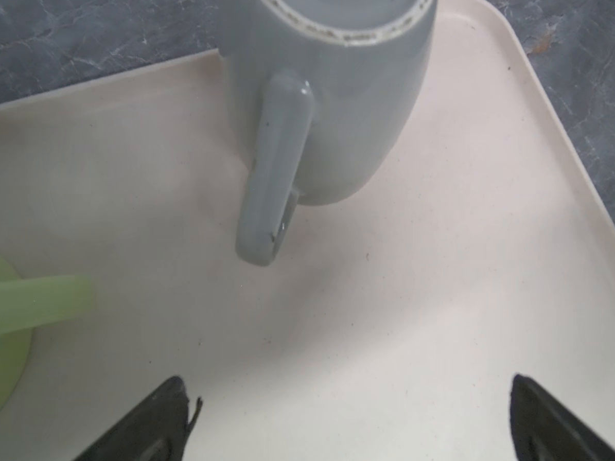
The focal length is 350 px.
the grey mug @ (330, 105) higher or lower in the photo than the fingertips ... Higher.
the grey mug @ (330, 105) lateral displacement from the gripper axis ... 0.6 cm left.
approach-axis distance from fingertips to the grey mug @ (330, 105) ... 3.5 cm.
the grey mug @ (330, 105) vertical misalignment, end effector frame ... 6.5 cm up.
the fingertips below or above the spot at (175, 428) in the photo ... Above.
